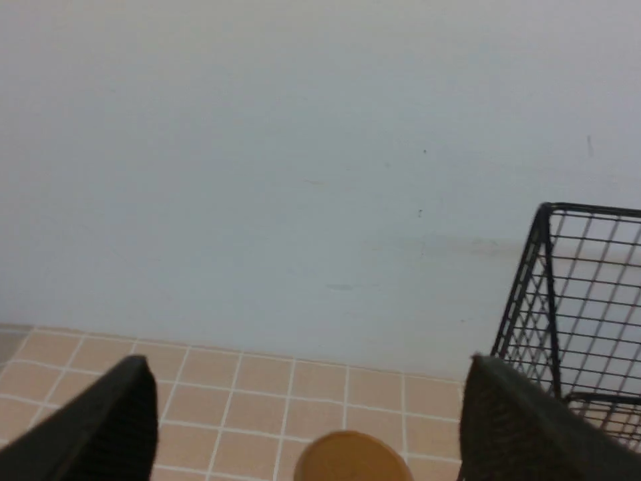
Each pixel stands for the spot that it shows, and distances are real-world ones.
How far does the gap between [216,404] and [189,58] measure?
0.273m

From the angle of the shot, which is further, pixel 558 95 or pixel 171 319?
pixel 171 319

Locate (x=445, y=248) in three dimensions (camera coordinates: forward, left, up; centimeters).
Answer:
(46.6, -9.6, -0.6)

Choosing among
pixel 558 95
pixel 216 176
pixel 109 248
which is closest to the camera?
pixel 558 95

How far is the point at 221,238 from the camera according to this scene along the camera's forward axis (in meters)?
0.477

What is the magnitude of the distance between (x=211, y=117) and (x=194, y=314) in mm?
191

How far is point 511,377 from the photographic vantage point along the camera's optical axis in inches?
4.11

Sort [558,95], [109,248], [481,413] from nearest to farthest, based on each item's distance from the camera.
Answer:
1. [481,413]
2. [558,95]
3. [109,248]

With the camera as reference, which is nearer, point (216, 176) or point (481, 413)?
point (481, 413)

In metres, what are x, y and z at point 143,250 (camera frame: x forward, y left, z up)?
(0.492, 0.146, -0.008)

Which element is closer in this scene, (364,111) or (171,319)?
(364,111)

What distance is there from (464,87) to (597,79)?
8.0 centimetres

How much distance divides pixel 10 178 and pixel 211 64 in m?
0.192

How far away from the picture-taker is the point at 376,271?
0.484 meters

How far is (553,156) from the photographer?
41.5 centimetres

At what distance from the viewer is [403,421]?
1.630 feet

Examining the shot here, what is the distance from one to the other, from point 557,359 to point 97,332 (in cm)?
42.1

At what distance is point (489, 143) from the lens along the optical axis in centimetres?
41.3

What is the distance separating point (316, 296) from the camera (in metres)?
0.504

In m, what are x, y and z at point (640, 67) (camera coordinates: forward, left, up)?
(0.378, -0.195, 0.106)

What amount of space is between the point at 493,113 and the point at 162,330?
337mm

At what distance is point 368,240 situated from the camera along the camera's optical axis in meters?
0.467

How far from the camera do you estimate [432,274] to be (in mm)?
481
